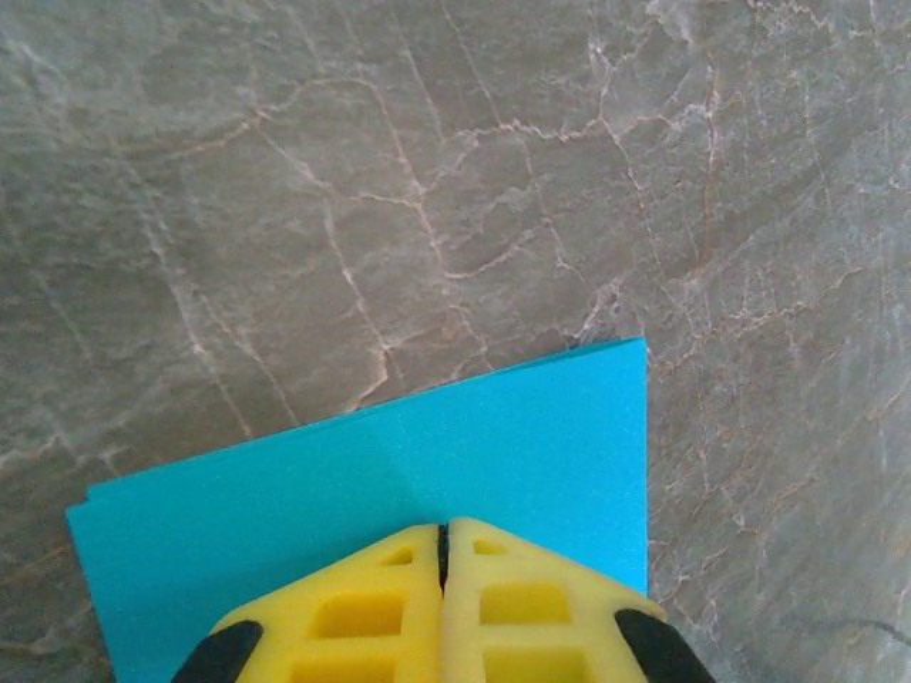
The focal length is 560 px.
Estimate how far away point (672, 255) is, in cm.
11.6
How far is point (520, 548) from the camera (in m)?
0.079
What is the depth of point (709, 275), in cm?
12.4
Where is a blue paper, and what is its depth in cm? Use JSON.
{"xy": [530, 448], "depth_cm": 9.8}
